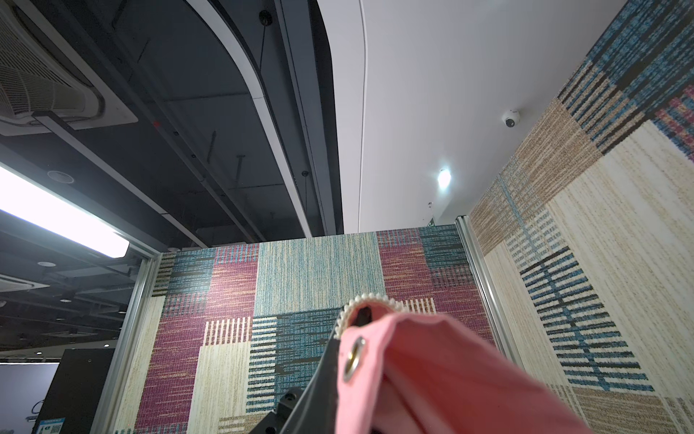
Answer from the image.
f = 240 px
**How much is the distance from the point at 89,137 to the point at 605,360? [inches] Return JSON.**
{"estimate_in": 119.2}

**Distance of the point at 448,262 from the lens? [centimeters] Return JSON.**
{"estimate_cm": 77.4}

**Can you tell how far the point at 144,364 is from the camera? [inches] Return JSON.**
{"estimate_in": 26.4}

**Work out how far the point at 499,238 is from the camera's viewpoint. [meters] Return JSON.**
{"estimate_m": 0.646}

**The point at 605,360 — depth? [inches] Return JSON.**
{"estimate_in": 16.2}

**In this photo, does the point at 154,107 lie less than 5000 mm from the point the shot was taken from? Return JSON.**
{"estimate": true}

